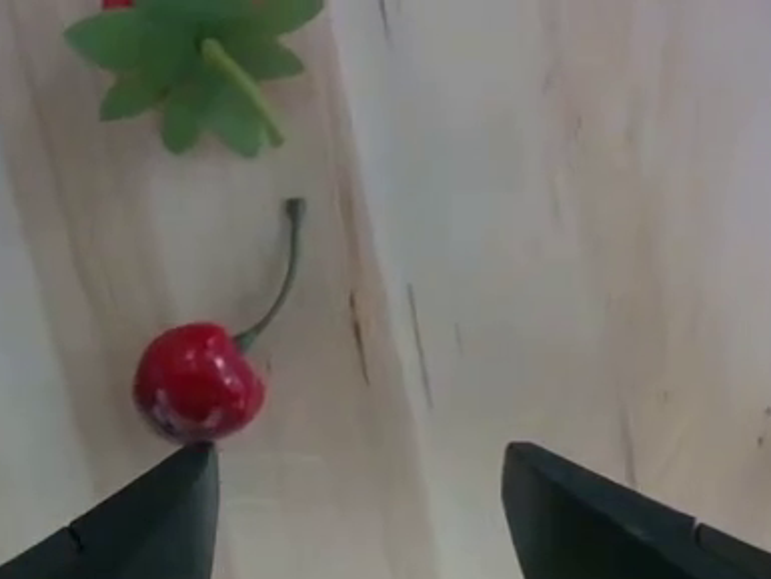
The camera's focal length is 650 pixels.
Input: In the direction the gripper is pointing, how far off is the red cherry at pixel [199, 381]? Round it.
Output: 1 in
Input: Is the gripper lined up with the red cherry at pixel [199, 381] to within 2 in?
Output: yes
